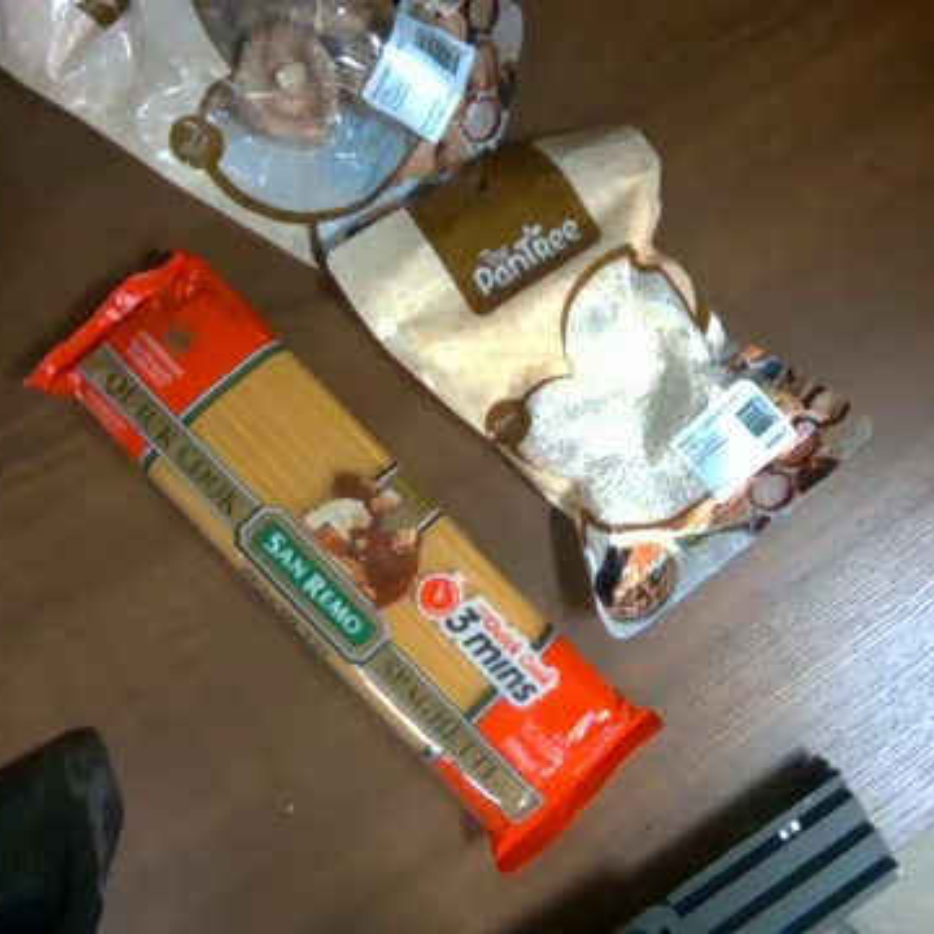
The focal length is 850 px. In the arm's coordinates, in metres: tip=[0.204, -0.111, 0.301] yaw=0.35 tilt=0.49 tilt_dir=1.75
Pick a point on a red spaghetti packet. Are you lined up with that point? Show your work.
Red spaghetti packet: pixel (354, 556)
Spot straight below the gripper: (479, 575)
Gap right in the picture ≈ -0.054 m
Gap up in the picture ≈ 0.009 m
Picture right, in the arm's axes = (cos(yaw), sin(yaw)) = (cos(0.35), sin(0.35)) = (0.939, 0.343)
Picture up, in the arm's axes = (-sin(yaw), cos(yaw)) = (-0.343, 0.939)
Move = gap right × picture right + gap up × picture up = -0.054 × (0.939, 0.343) + 0.009 × (-0.343, 0.939) = (-0.054, -0.010) m
New position = tip + move = (0.204, -0.111) + (-0.054, -0.010) = (0.150, -0.121) m
Distance to move = √((-0.054)² + (-0.010)²) = 0.055 m
Lined up (within 0.02 m)? 0.055 ≥ 0.02, so no
